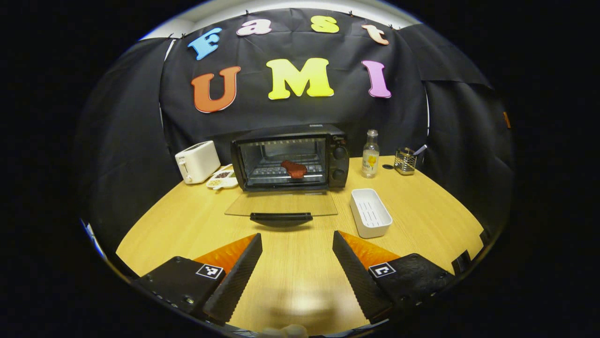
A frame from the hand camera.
### Give the depth of the spot at pixel (191, 140) relative to the camera. In inches, please.
27.1in

### Give the depth of the spot at pixel (368, 148) relative to the camera. In inches, please.
18.1in

### Give the depth of the spot at pixel (378, 97) relative to the camera. In inches, please.
26.0in

### Give the depth of the spot at pixel (228, 106) relative to the camera. In inches, please.
25.6in

### Give the depth of the spot at pixel (198, 246) relative to the camera. In inches, please.
9.8in

